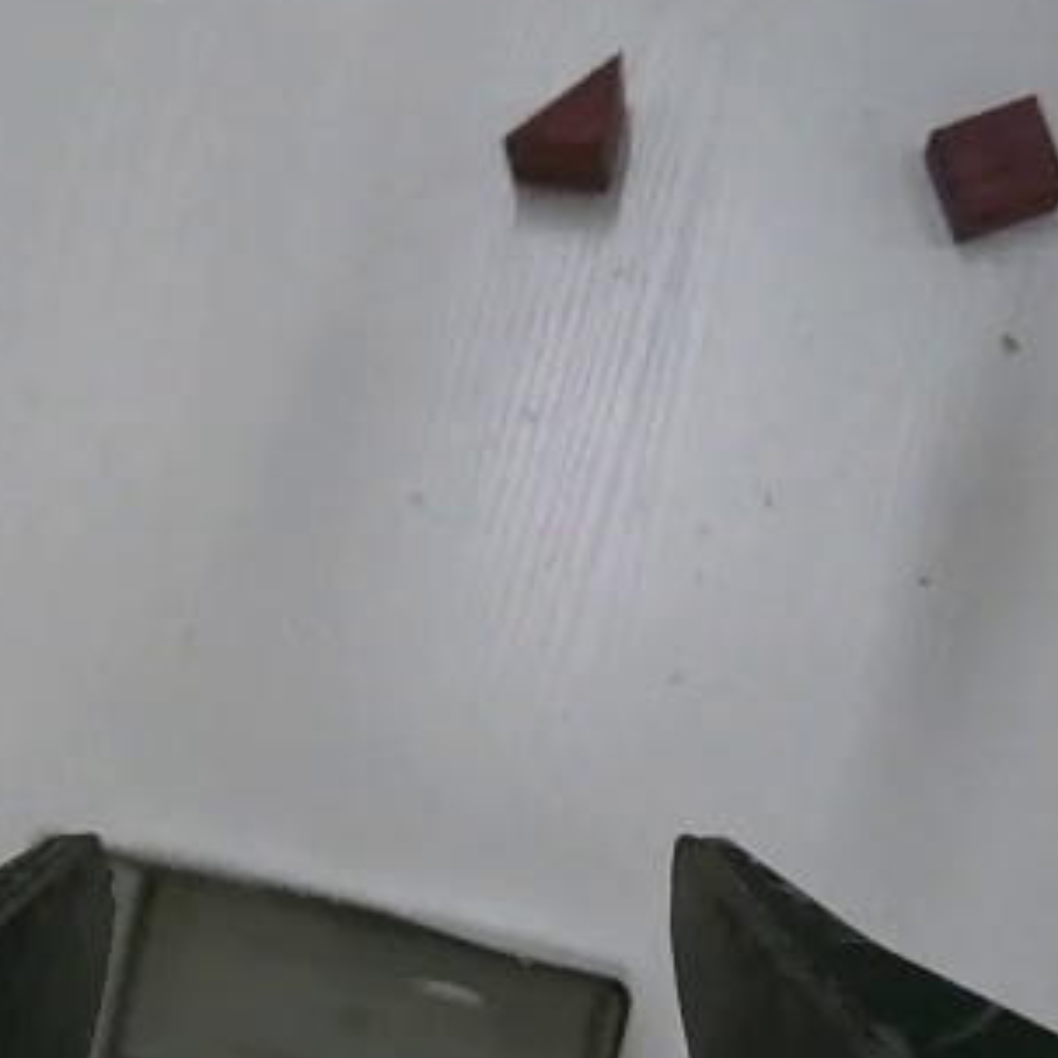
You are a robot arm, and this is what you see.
Q: distance between the dark red-brown square block at pixel (993, 162) and the red-brown triangular block at pixel (567, 144) in metres? Leave out the unit.
0.117
How wide does the dark red-brown square block at pixel (993, 162) measure in metres? Leave out the unit.
0.033
The dark red-brown square block at pixel (993, 162) — depth in metres? Leave out the unit.
0.371
